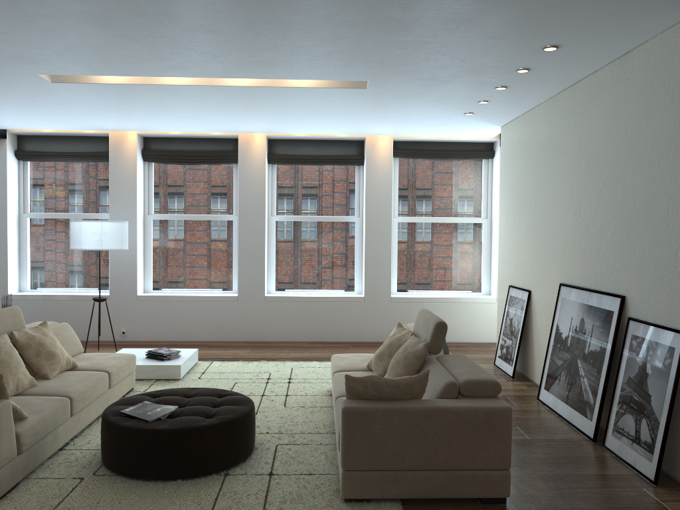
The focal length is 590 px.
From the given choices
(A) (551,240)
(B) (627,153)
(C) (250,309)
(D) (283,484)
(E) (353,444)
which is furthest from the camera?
(C) (250,309)

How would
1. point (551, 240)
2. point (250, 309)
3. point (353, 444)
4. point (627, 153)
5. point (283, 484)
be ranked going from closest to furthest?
point (353, 444)
point (283, 484)
point (627, 153)
point (551, 240)
point (250, 309)

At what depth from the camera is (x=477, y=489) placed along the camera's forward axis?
3.44 m

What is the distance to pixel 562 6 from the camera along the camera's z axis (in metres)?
3.61

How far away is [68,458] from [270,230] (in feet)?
17.1

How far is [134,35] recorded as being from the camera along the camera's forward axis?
4227 millimetres

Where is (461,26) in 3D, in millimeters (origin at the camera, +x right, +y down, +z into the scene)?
(825, -1545, 3987)

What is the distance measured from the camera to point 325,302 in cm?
862

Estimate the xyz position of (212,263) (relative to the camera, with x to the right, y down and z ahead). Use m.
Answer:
(-1.92, 0.13, 8.87)

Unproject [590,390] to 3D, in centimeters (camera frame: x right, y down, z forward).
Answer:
(201, 109, 473)

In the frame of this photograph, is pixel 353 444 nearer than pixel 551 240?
Yes

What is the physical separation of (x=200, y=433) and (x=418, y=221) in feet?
19.2

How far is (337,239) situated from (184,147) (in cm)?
266

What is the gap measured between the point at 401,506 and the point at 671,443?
1914 millimetres

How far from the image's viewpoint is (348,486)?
11.2 feet

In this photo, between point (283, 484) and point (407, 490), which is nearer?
point (407, 490)

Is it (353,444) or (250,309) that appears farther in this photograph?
(250,309)

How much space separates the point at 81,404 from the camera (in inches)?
177

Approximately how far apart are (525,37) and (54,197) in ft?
23.8

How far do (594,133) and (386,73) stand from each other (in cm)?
185

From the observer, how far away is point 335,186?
8932 millimetres

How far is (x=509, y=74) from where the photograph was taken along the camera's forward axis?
5133 mm

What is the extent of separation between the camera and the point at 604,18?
381 cm
